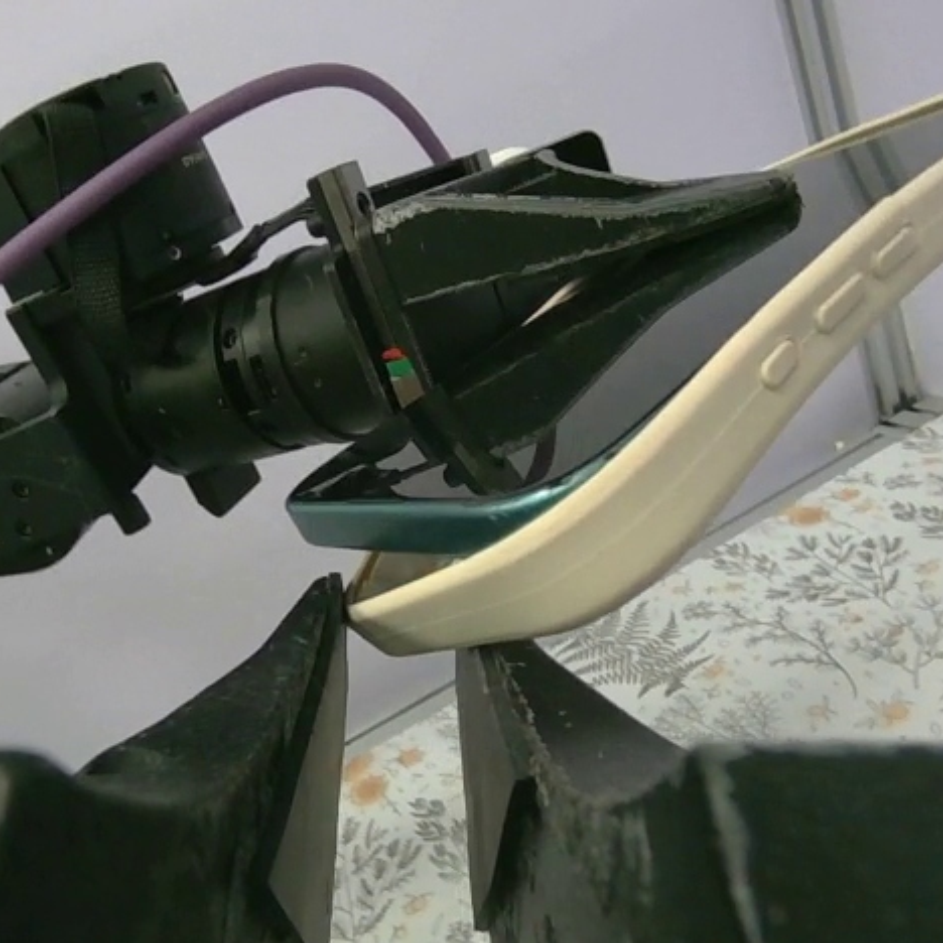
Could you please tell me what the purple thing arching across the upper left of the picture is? It looks like a purple cable running over the black robot arm.
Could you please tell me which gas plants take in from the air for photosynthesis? Plants take in carbon dioxide for photosynthesis.
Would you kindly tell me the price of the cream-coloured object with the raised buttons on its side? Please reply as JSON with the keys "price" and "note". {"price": null, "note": "The price can't be told from the photo."}
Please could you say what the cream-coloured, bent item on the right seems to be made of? It seems to be made of a soft, flexible material such as silicone or rubber.
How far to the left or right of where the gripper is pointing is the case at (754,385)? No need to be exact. 4 cm right
